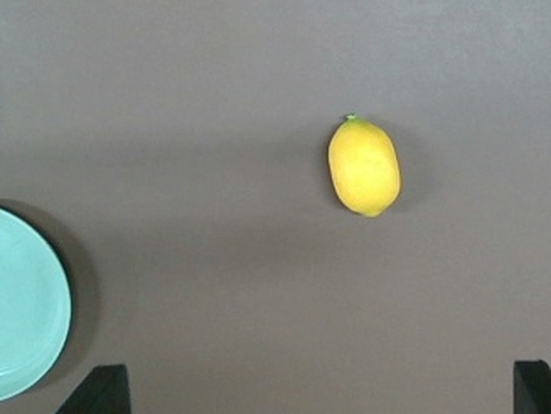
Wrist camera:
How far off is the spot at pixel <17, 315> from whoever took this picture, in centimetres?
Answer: Roughly 69.0cm
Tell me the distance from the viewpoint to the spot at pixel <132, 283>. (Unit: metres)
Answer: Roughly 0.671m
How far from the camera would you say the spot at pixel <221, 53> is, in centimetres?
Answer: Roughly 60.8cm
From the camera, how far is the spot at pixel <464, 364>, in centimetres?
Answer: Roughly 64.2cm
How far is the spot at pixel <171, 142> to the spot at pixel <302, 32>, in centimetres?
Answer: Roughly 16.2cm
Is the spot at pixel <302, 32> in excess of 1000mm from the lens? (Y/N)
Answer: N
